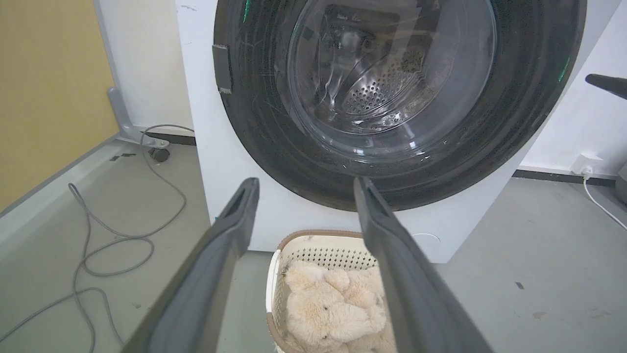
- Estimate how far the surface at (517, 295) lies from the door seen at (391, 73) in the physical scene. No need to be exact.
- ~69 centimeters
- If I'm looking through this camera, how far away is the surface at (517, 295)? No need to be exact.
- Somewhere near 62 centimeters.
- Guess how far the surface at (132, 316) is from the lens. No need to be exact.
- Estimated at 49 centimeters.
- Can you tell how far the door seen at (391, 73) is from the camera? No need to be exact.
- Roughly 41 centimeters from the viewpoint.
